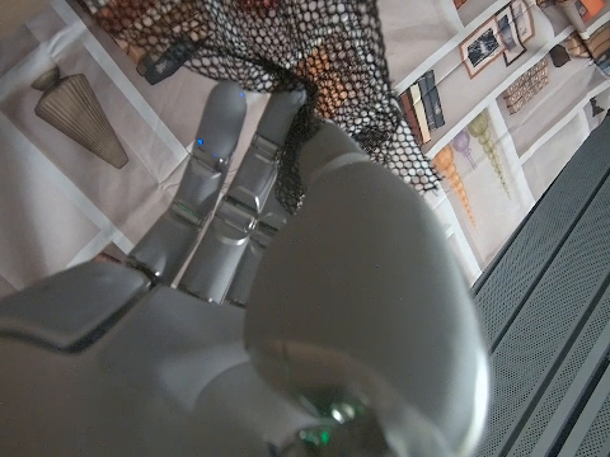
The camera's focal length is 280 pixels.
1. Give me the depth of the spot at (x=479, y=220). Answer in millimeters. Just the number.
689
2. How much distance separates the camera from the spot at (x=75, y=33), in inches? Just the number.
14
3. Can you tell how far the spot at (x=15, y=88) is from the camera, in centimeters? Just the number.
33
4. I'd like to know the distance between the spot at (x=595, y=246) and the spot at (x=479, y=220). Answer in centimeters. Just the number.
101
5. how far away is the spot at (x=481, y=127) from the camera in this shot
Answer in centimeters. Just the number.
66
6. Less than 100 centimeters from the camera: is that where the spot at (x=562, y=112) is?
Yes
